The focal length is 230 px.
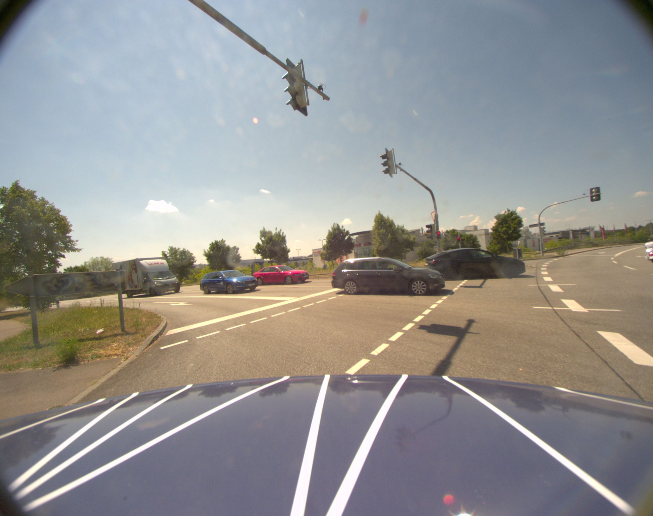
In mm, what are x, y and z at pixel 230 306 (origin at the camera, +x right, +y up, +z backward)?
(-4188, -1981, -9894)

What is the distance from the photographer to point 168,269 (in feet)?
67.6

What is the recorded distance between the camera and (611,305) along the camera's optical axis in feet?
20.7

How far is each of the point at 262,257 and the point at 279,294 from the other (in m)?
29.0

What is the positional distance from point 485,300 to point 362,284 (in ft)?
13.9

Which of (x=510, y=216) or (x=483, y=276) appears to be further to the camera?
(x=510, y=216)

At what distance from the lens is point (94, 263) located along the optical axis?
5685 centimetres

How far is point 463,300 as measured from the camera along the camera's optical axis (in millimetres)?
7932

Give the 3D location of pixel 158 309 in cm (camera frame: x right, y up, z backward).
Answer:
(-841, -242, -1142)

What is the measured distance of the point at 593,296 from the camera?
7.58 m

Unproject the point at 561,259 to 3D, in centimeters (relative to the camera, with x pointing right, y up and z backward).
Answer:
(2552, 8, -2501)

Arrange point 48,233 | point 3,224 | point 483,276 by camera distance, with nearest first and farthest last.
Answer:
point 483,276 < point 3,224 < point 48,233

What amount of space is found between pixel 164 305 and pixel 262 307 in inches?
283

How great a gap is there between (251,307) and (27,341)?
18.6 ft

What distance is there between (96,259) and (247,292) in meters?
67.5

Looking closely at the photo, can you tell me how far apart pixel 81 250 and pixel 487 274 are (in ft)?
88.7

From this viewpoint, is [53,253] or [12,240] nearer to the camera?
[12,240]

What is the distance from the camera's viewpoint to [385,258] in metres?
34.5

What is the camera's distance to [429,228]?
52.4 feet

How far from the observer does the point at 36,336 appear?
6005 millimetres

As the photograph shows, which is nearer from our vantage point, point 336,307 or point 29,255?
point 336,307

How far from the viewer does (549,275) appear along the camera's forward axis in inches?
518

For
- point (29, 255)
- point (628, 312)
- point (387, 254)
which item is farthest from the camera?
point (387, 254)
